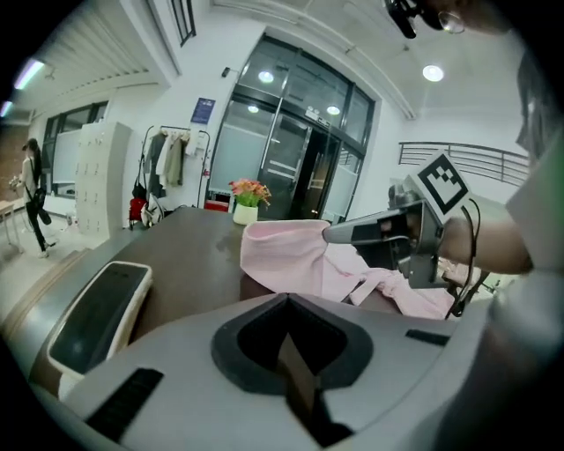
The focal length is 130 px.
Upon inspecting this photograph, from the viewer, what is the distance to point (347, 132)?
2.826 m

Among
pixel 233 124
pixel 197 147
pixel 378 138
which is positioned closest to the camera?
pixel 197 147

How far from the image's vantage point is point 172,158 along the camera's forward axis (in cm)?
127.4

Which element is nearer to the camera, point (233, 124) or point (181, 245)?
point (181, 245)

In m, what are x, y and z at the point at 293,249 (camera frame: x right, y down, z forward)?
(0.014, 0.034, 0.199)

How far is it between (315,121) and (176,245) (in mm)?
3204

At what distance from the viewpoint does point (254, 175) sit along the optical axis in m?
2.477

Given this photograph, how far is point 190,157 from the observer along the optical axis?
1.701 m

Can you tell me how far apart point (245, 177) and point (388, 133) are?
13.606 ft

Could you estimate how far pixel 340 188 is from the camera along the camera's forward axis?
10.729 ft

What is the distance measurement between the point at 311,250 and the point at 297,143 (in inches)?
114.22

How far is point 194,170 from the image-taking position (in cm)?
178.7

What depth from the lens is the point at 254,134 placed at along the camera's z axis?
2196 mm

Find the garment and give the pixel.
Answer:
(282, 256)

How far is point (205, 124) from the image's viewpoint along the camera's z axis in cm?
160.4

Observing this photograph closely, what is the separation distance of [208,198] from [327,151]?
2.836 metres

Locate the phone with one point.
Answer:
(97, 314)

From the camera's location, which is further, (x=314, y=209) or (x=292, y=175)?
(x=314, y=209)

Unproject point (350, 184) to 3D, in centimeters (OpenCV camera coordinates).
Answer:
(179.4, -117.3, 333.4)
